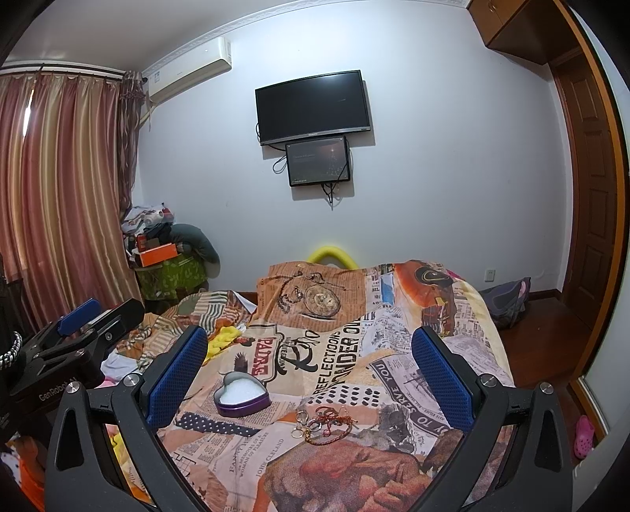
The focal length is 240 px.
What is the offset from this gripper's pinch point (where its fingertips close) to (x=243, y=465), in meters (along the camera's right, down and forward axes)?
(-0.082, 0.225, 0.092)

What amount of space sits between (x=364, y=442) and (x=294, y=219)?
60.45 inches

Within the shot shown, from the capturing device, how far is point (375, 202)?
4.978ft

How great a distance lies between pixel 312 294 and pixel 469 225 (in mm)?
1277

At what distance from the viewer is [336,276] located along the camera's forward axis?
3.218 ft

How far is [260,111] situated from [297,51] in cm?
57.3

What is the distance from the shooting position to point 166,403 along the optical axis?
0.07 m

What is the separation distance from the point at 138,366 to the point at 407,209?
1682 mm

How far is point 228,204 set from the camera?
1.76 meters

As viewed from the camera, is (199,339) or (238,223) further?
(238,223)

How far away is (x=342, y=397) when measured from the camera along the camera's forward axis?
0.35 m

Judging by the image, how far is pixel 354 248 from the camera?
1.65 m

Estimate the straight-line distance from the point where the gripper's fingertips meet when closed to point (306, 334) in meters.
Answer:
0.62

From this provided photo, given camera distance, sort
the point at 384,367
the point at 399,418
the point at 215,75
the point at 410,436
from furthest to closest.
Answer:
the point at 215,75
the point at 384,367
the point at 399,418
the point at 410,436

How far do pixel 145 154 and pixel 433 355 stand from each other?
2.60 metres

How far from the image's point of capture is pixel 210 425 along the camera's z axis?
13.15 inches

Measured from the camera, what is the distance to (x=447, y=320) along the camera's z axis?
621 mm

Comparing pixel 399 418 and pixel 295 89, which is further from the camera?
pixel 295 89

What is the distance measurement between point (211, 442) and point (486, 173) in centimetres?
189.5

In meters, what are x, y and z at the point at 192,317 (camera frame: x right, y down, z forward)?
(-0.591, 0.292, 1.137)

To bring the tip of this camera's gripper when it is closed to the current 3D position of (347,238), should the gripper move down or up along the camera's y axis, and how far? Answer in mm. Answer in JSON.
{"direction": "up", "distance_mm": 190}

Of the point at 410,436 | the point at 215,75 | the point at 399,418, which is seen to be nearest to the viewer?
the point at 410,436

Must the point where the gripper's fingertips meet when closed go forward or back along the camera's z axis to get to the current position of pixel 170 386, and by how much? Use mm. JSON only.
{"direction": "back", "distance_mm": 59}

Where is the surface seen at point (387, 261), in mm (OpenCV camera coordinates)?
(551, 7, 1619)

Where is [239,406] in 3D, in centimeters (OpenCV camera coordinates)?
(-11.8, 25.2, 35.6)

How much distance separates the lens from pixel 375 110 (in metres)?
1.32

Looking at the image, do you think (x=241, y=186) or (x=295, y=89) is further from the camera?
(x=241, y=186)
